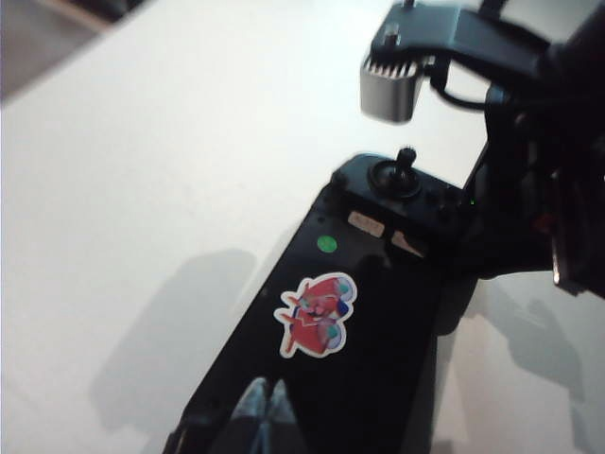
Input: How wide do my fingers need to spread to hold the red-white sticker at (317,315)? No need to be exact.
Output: 3 cm, roughly.
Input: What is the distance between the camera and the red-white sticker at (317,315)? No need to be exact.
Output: Close to 19 cm.
